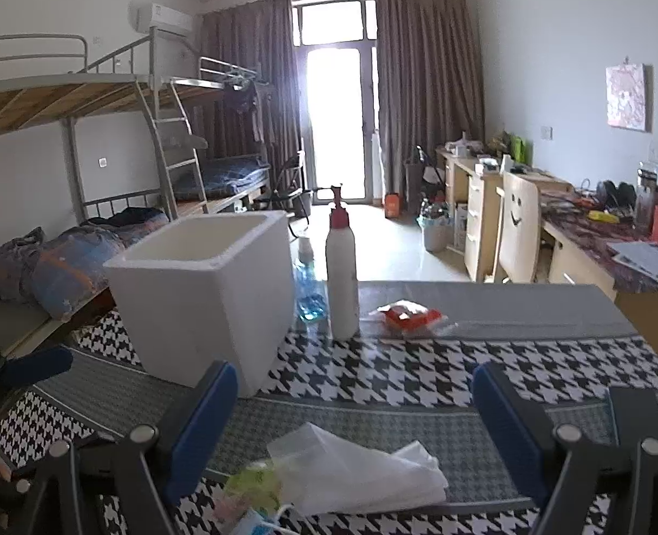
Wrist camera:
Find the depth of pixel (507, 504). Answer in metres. Estimated at 0.189 m.
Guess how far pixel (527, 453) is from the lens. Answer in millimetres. Close to 64 mm.
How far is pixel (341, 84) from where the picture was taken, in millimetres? 3459 mm, roughly.
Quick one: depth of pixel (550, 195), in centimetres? The depth is 111.3 cm.
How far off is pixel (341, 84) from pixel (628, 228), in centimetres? ~347.6 cm
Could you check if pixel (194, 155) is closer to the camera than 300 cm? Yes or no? yes
